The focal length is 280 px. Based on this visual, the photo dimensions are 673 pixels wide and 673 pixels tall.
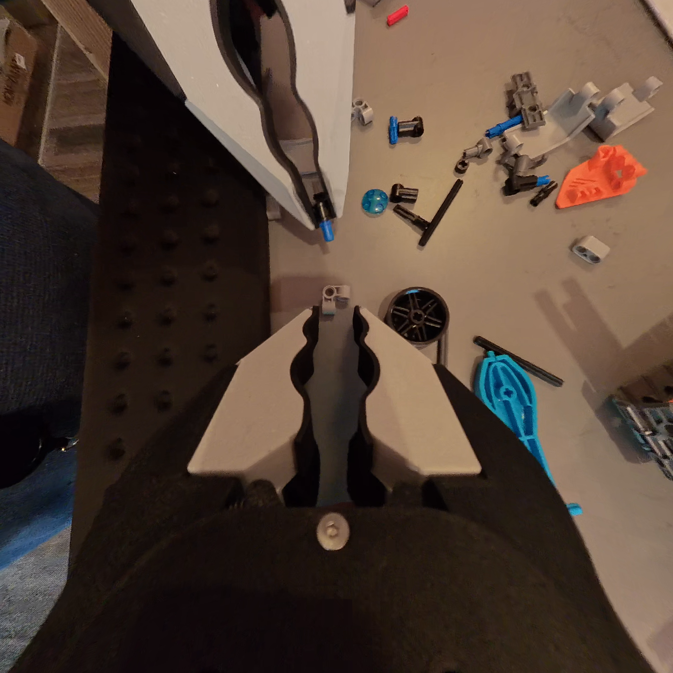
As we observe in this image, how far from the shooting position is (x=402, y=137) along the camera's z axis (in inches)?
7.13

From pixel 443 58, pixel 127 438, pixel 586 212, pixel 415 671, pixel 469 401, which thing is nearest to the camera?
pixel 415 671

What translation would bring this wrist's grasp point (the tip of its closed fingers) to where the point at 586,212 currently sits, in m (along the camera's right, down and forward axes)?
(0.144, -0.057, 0.011)

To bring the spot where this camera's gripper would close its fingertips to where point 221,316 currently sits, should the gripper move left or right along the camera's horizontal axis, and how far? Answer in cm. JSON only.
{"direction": "left", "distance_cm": 6.0}

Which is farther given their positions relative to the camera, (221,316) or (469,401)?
(221,316)

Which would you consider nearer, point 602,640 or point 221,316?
point 602,640

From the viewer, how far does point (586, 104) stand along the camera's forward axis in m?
0.157

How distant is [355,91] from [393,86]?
0.025m

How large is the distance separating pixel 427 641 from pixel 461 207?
0.618 feet

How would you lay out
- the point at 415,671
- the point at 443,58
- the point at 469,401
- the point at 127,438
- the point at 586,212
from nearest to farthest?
the point at 415,671 → the point at 469,401 → the point at 127,438 → the point at 586,212 → the point at 443,58

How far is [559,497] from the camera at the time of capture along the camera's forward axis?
59 mm

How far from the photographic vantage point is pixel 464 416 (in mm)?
76

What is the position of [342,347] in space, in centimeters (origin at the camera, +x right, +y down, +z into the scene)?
(0.3, 0.6, 16.1)

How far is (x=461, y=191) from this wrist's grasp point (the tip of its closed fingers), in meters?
0.107

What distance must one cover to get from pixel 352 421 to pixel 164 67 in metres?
0.162

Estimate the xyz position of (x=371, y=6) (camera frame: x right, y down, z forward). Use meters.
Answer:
(0.024, -0.234, 0.200)

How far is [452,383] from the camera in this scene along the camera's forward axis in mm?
87

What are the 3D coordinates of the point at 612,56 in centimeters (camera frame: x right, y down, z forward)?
(17.5, -17.7, 17.9)

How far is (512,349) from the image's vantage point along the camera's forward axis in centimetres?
15.3

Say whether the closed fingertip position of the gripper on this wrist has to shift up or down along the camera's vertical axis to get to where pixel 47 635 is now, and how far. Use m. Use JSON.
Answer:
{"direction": "down", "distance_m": 0.059}

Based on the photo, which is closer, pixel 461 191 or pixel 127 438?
pixel 127 438

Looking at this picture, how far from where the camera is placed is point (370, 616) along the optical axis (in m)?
0.040

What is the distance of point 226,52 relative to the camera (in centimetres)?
9.4

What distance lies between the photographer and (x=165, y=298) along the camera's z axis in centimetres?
15.0

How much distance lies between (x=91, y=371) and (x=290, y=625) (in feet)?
0.534

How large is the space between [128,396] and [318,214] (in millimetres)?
130

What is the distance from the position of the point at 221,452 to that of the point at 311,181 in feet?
0.561
